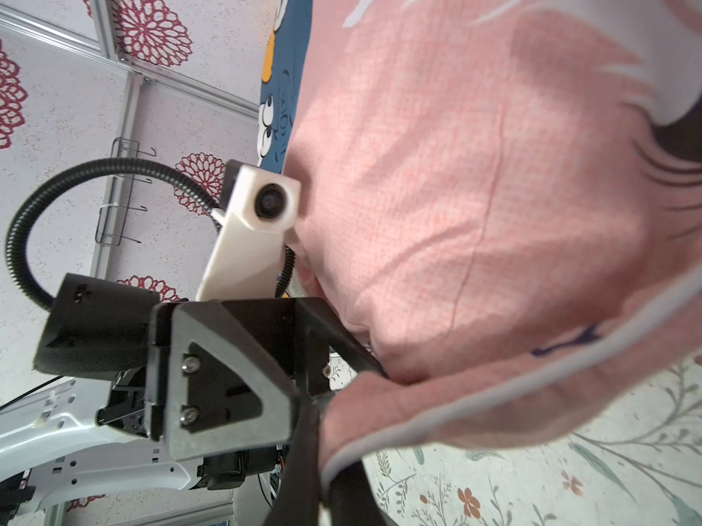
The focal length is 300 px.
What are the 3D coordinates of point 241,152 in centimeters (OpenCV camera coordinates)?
(-33.1, -31.2, 85.6)

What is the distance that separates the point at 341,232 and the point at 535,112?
0.265 feet

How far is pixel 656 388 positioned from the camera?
166mm

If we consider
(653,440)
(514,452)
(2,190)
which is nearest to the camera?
(653,440)

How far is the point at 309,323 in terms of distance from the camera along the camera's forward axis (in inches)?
6.24

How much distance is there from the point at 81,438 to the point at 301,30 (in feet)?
1.750

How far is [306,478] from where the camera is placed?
0.066 m

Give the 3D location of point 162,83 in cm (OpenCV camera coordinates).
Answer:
(-50.1, -44.4, 73.2)

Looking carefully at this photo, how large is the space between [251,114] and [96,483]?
85.2cm

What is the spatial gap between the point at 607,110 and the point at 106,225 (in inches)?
33.04

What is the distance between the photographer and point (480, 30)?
0.240ft

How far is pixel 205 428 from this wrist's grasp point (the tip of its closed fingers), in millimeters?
65

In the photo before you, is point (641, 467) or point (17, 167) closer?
point (641, 467)

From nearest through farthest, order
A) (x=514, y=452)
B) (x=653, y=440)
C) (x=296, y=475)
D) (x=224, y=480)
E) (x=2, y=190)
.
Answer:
(x=296, y=475) → (x=653, y=440) → (x=514, y=452) → (x=224, y=480) → (x=2, y=190)

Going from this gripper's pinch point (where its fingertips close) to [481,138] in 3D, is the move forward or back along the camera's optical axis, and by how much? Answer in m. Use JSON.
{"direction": "back", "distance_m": 0.021}

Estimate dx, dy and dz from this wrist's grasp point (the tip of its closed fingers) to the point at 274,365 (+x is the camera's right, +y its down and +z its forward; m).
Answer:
(-0.021, -0.013, 0.013)

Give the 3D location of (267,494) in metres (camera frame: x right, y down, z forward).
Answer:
(-0.162, 0.412, 0.555)

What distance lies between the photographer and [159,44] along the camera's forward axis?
65.3cm

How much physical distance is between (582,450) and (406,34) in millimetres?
226

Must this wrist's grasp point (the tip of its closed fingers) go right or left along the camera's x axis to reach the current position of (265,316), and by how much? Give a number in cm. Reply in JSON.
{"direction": "left", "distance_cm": 4.1}

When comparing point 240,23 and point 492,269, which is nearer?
point 492,269

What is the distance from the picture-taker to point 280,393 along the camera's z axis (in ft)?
0.325

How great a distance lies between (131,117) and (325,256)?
32.20 inches

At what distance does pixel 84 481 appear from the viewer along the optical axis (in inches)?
12.47

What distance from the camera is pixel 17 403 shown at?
23.8 centimetres

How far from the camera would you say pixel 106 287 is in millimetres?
175
